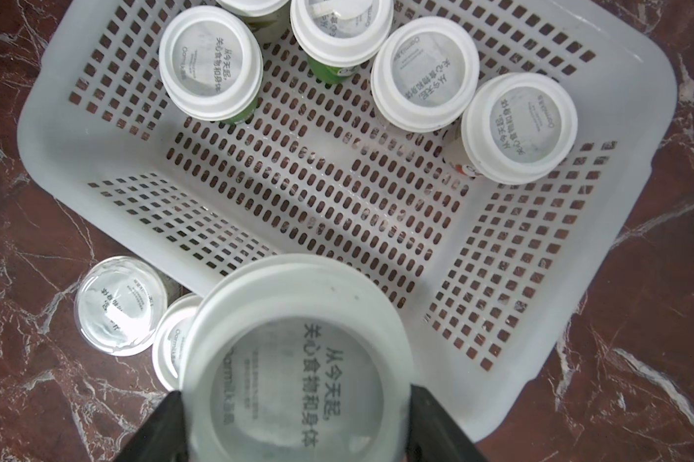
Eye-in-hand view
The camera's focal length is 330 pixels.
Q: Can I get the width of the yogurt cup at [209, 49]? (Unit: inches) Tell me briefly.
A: To fit around the yogurt cup at [209, 49], the fingers should spread 2.7 in.
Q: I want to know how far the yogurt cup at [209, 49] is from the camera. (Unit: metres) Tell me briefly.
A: The camera is separated from the yogurt cup at [209, 49] by 0.232 m.
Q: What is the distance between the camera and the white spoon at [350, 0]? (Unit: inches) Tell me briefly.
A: The distance from the camera to the white spoon at [350, 0] is 9.1 in.
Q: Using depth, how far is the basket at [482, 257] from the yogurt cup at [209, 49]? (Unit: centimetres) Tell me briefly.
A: From the basket at [482, 257] to the yogurt cup at [209, 49] it is 25.3 cm.
